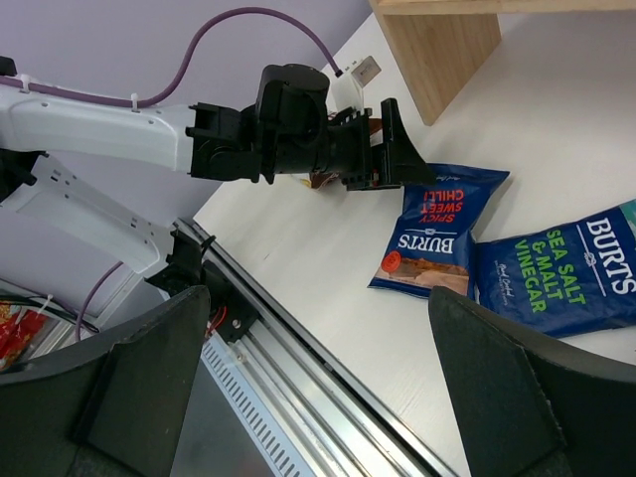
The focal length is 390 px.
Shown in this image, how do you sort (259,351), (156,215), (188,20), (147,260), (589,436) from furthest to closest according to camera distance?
(156,215) → (188,20) → (259,351) → (147,260) → (589,436)

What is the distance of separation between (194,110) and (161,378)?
0.357 metres

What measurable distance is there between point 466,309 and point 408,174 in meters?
0.374

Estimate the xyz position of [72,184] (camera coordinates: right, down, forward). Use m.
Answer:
(-0.295, -0.069, 0.454)

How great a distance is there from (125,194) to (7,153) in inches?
16.97

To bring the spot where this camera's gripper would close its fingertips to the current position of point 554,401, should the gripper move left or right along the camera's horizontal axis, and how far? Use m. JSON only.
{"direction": "right", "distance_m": 0.044}

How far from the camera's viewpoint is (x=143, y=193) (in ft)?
2.719

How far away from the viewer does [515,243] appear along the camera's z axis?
42.6 centimetres

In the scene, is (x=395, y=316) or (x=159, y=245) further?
(x=159, y=245)

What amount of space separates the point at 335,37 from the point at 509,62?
482mm

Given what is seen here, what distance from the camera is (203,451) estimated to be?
20.99 inches

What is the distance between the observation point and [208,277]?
0.624 meters

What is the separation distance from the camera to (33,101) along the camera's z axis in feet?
1.162

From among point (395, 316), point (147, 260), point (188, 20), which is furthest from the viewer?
point (188, 20)

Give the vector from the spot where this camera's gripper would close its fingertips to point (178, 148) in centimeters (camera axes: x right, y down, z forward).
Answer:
(-14.5, -11.6, 24.8)

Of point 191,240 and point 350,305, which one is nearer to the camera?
point 350,305

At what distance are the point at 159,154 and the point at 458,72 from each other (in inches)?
18.57

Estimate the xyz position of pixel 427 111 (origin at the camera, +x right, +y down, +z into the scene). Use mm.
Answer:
(166, -205, 608)

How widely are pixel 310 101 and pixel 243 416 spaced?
41.4 centimetres

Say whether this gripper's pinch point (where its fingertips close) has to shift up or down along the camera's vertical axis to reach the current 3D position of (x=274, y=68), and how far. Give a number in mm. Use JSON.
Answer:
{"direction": "up", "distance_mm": 194}

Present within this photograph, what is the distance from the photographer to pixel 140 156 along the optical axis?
40.5 centimetres

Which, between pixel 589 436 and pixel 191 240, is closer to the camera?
pixel 589 436

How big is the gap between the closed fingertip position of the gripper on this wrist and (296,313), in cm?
43.3

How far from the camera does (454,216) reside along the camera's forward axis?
47.6 centimetres

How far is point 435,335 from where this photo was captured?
0.142m

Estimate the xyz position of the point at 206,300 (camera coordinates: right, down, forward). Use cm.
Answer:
(-4.5, 2.2, 15.0)

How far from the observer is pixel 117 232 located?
48.9 centimetres
